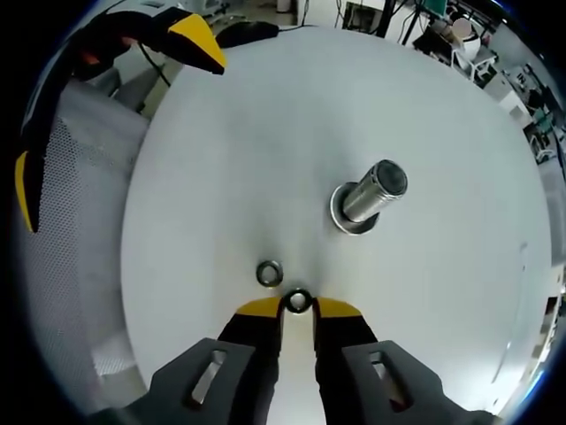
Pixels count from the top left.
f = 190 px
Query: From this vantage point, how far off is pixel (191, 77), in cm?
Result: The camera is 18.4 cm from pixel (191, 77).
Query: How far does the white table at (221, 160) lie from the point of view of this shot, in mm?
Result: About 148 mm.
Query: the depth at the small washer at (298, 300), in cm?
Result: 12.2 cm, roughly.
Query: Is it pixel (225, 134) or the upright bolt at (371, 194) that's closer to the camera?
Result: Looks like the upright bolt at (371, 194).
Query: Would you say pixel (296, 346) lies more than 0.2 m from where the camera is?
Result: No.
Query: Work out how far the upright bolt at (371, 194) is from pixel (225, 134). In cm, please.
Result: ~13.9 cm
